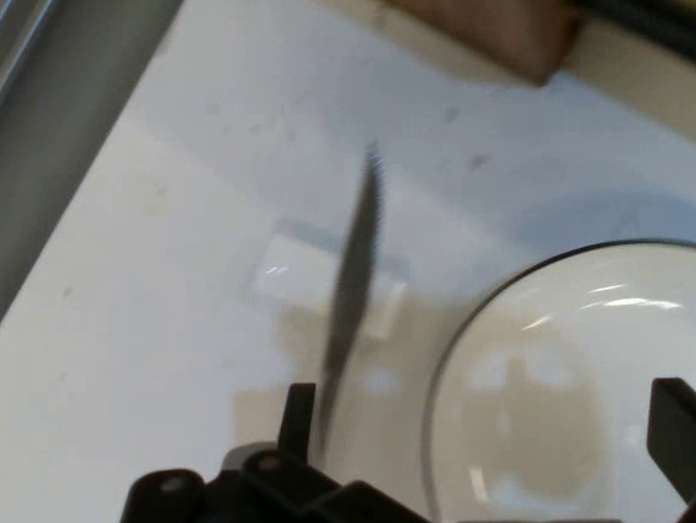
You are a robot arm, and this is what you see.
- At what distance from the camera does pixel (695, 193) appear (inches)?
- Roughly 13.5 in.
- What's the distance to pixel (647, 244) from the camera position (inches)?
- Roughly 12.6 in from the viewpoint.
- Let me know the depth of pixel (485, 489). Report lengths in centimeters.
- It's 34.2 cm away.
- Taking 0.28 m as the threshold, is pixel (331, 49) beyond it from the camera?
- Yes
